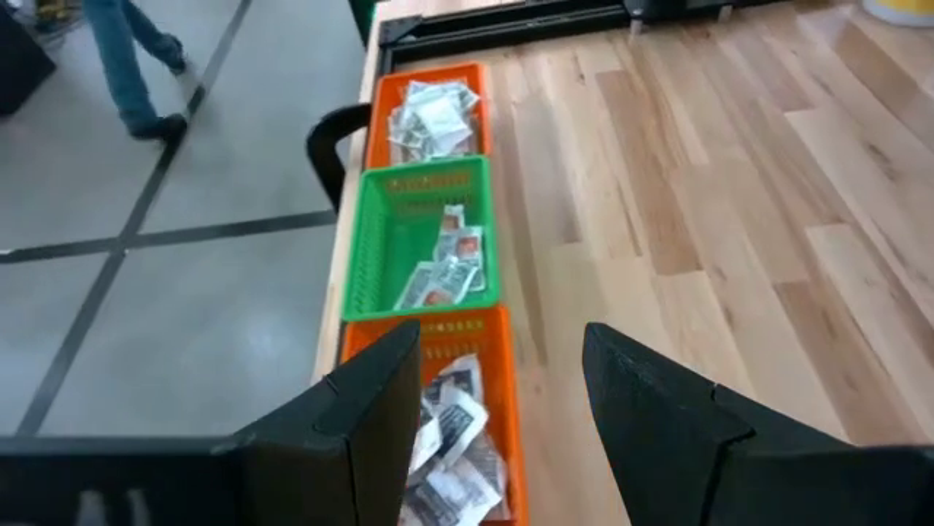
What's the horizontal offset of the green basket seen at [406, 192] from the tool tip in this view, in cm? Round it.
left: 7
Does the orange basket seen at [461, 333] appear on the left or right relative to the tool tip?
left
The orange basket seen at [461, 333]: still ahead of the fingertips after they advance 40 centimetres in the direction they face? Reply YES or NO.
NO
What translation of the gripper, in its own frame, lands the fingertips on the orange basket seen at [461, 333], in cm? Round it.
left: 2, down: 10 and forward: 20
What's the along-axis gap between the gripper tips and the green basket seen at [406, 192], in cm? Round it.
33
